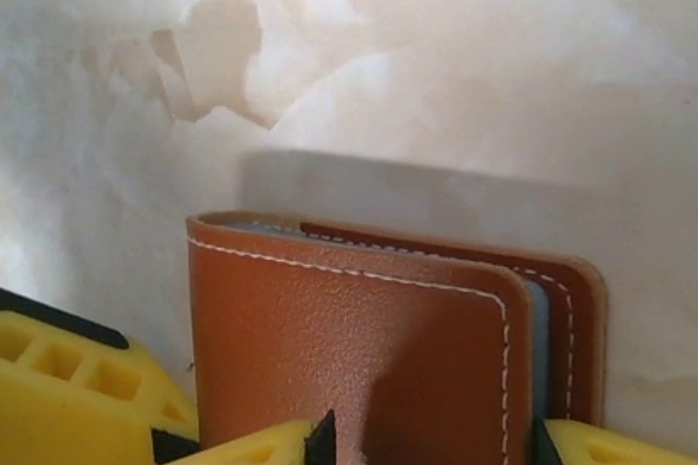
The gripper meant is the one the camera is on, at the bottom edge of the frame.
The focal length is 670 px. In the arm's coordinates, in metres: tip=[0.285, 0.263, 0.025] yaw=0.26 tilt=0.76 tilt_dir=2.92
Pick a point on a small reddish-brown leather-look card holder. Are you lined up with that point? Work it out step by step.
Small reddish-brown leather-look card holder: at (437, 347)
Spot straight below the gripper: (432, 453)
Gap right in the picture ≈ 0.002 m
Gap up in the picture ≈ 0.017 m
Picture right, in the arm's axes = (cos(yaw), sin(yaw)) = (cos(0.26), sin(0.26)) = (0.966, 0.257)
Picture up, in the arm's axes = (-sin(yaw), cos(yaw)) = (-0.257, 0.966)
Move = gap right * picture right + gap up * picture up = 0.002 * (0.966, 0.257) + 0.017 * (-0.257, 0.966) = (-0.002, 0.017) m
Target = tip + move = (0.285, 0.263) + (-0.002, 0.017) = (0.283, 0.280) m
Length of the move = sqrt((-0.002)^2 + 0.017^2) = 0.017 m
Lined up (within 0.02 m)? 0.017 < 0.02, so yes
